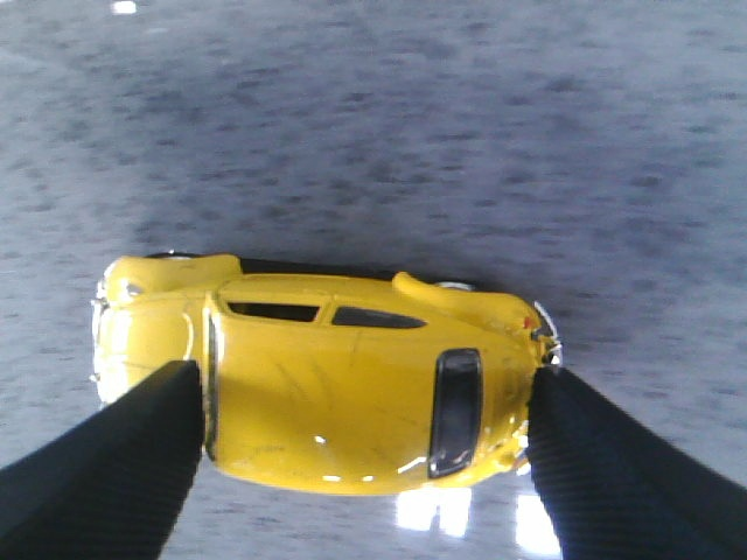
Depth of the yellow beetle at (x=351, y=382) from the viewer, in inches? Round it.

4

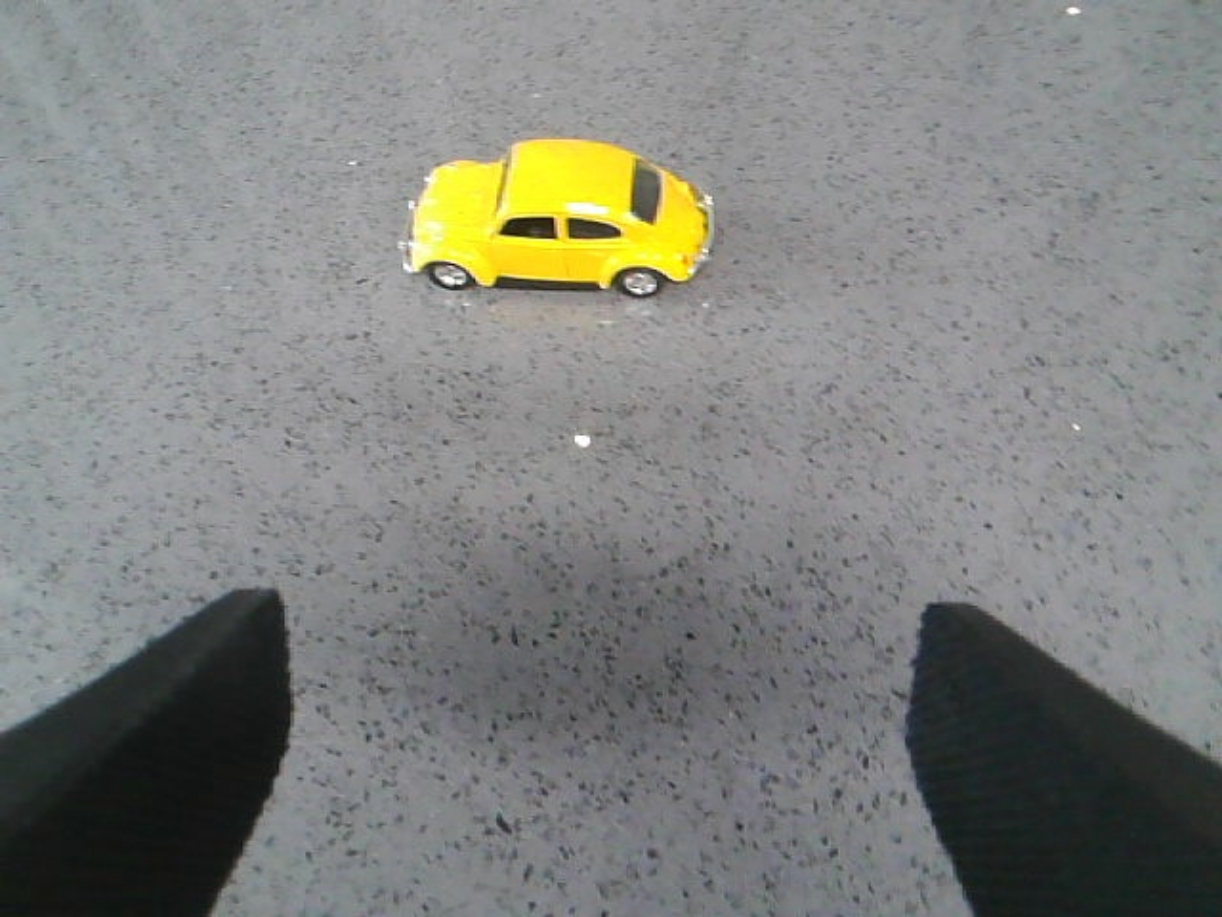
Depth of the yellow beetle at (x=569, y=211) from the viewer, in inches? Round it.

12

